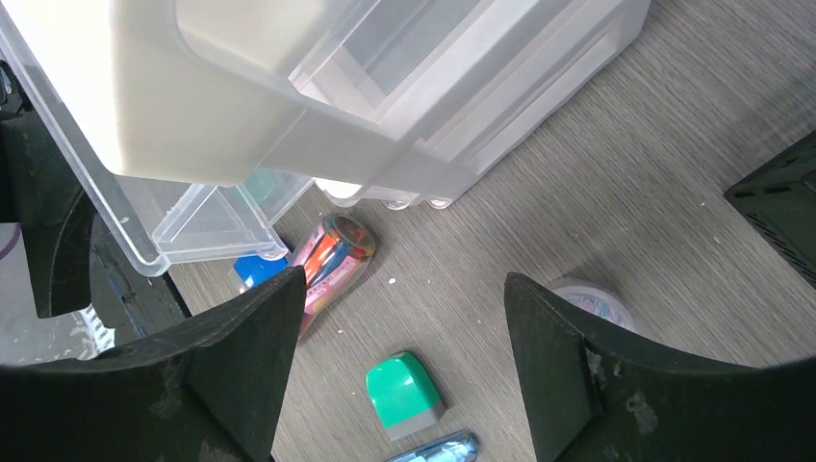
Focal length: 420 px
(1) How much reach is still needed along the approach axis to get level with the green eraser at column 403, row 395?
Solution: Close to 0.014 m.
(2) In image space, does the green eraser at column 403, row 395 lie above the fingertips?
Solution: No.
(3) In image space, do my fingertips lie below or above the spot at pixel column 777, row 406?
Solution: The fingertips appear above the spot at pixel column 777, row 406 in the picture.
